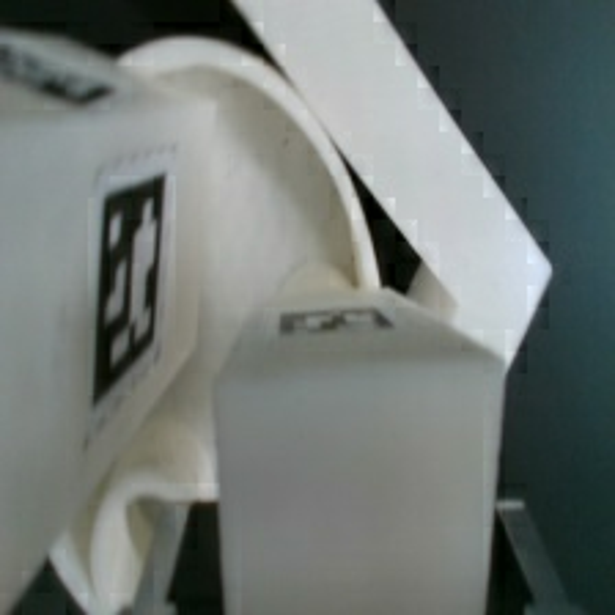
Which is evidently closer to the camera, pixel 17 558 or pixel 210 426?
pixel 17 558

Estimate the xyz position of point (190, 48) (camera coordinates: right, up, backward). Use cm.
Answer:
(-3.0, 3.6, -10.9)

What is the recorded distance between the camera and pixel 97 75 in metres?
0.092

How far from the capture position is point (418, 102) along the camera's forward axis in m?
0.112

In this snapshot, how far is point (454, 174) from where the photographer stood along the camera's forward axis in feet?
0.382

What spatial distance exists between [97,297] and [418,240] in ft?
0.262

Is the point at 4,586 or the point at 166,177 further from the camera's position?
the point at 166,177

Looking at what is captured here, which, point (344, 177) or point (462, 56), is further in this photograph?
point (462, 56)

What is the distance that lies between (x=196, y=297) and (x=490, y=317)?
0.086 metres

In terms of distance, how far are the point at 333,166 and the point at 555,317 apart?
0.099 meters

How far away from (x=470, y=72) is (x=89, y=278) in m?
0.120

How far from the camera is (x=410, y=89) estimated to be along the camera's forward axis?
111 millimetres

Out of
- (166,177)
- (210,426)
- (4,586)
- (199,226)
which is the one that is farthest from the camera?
(210,426)

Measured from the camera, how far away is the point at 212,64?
109 millimetres

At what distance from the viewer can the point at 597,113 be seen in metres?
0.150

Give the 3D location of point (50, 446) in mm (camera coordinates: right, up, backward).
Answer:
(-41, -13, -69)

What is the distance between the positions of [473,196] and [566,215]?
0.196 ft

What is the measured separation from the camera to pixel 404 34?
0.138m

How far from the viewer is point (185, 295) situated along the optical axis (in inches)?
4.69

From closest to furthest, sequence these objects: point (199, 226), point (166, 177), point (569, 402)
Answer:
point (166, 177), point (199, 226), point (569, 402)

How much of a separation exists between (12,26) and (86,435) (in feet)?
0.289

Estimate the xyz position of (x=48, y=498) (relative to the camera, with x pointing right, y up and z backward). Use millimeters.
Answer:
(-42, -18, -70)

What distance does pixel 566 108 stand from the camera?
14.8 centimetres
